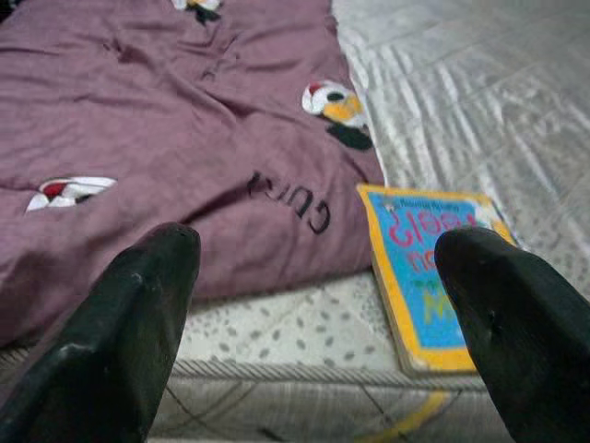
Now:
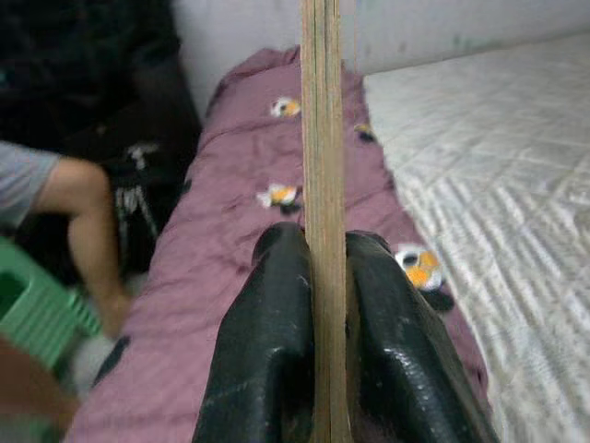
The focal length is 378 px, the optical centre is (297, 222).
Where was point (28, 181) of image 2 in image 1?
out of view
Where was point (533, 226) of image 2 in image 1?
[464, 106]
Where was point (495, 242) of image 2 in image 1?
[425, 110]
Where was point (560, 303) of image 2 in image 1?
[472, 171]
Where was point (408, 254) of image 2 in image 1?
[334, 91]
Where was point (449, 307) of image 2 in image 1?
[365, 148]
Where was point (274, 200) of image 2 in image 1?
[190, 2]
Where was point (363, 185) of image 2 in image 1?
[302, 20]
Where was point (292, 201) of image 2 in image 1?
[213, 10]
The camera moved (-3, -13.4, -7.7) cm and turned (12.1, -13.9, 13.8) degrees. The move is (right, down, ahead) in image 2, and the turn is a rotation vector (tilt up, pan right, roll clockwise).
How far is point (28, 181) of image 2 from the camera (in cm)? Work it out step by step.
Same point in image 1: out of view, so can't triangulate
Depth by eye ~ 84.5 cm
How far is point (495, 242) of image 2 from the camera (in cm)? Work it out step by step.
Same point in image 1: (425, 110)
Lens distortion: small
With the camera's turn undone = (425, 110) rotated by (-12.1, 13.9, -13.8) degrees = (504, 145)
Disparity in y = 145 - 242 = -97 px
Pixels from centre = 145 - 222 = -77 px
Depth = (focal length * move down - pixels from centre * move ahead) / disparity = (378 * (-13.4) - (-77) * (-7.7)) / (-97) = (-5065.2 - 592.9) / (-97) = -5658.1 / (-97) = 58.3 cm
